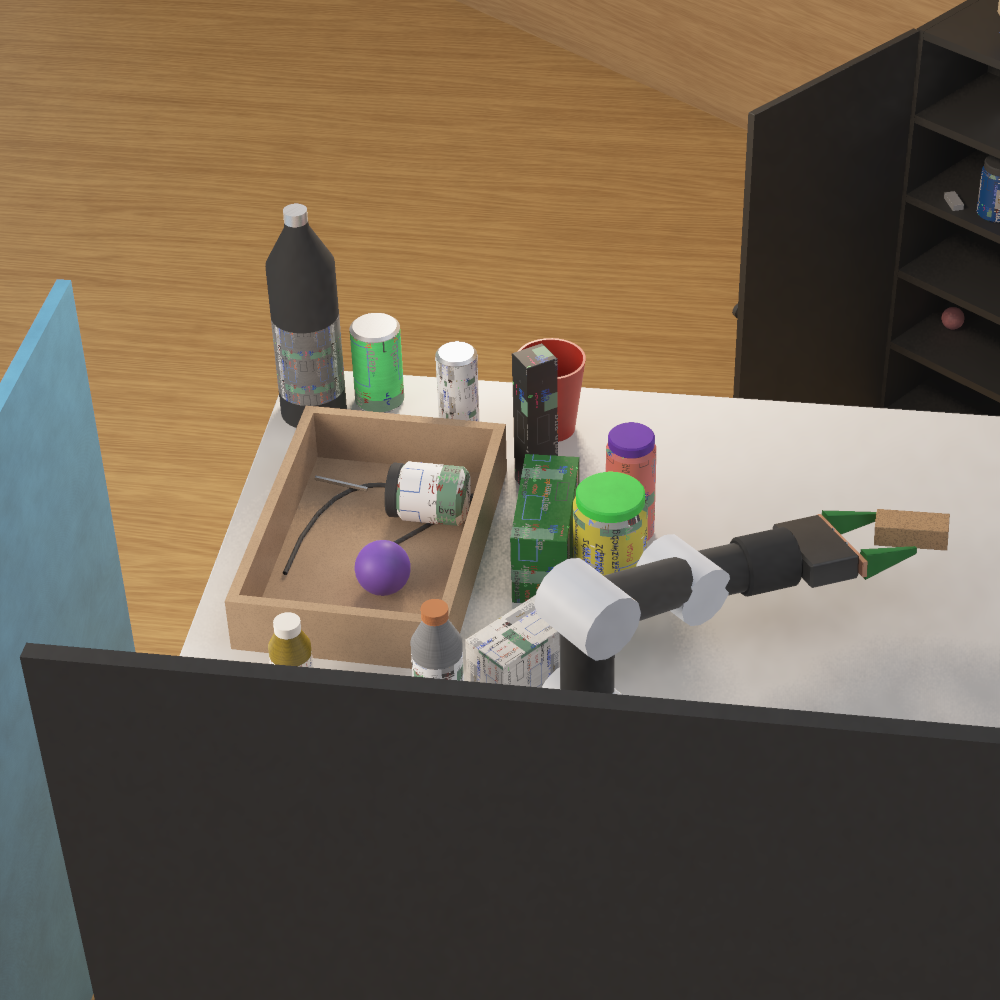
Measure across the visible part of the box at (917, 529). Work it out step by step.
Actual span ≈ 8.3 cm
Edges: (875, 527), (948, 532)
Span in the image = √((948 − 875)² + (532 − 527)²) = 73 px
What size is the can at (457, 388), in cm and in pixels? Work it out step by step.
Actual span ≈ 10.0 cm
Edges: (456, 342), (458, 419)
Span in the image = √((458 − 456)² + (419 − 342)²) = 77 px
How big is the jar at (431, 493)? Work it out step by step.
Actual span ≈ 10.4 cm
Edges: (385, 489), (469, 497)
Span in the image = √((469 − 385)² + (497 − 489)²) = 84 px
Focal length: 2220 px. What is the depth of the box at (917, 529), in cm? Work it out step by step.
Depth = focal length × actual span ÷ span in the image = 2220 × 8.3 ÷ 73 = 252.4 cm
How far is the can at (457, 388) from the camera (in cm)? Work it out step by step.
Depth = focal length × actual span ÷ span in the image = 2220 × 10.0 ÷ 77 = 288.3 cm
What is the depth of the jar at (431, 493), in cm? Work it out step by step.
Depth = focal length × actual span ÷ span in the image = 2220 × 10.4 ÷ 84 = 274.9 cm
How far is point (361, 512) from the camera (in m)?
2.78
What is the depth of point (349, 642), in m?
2.55
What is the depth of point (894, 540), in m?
2.58
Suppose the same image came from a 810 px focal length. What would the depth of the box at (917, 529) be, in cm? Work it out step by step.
Depth = focal length × actual span ÷ span in the image = 810 × 8.3 ÷ 73 = 92.1 cm
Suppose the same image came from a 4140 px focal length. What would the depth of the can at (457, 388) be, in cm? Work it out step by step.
Depth = focal length × actual span ÷ span in the image = 4140 × 10.0 ÷ 77 = 537.7 cm
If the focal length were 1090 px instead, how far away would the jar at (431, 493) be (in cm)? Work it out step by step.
Depth = focal length × actual span ÷ span in the image = 1090 × 10.4 ÷ 84 = 135.0 cm
